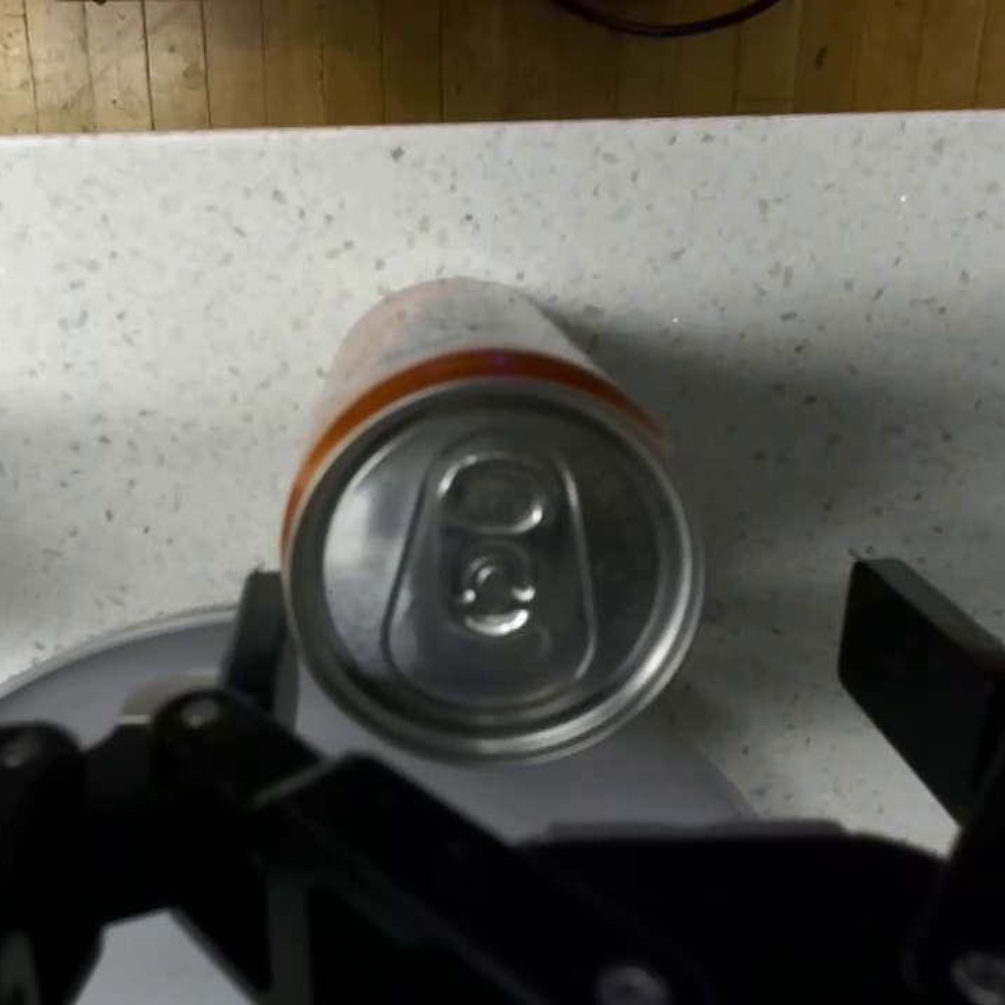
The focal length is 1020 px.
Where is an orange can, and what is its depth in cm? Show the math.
Location: (490, 542)
Edges: (299, 467), (700, 596)
Span in pixels = √((700 − 299)² + (596 − 467)²) = 421 px
Real span ≈ 5.5 cm
Distance = focal length × real span / span in pixels = 1020 × 5.5 / 421 = 13.3 cm
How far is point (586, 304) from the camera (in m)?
0.226
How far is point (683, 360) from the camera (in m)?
0.229
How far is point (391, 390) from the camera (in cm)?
12.9
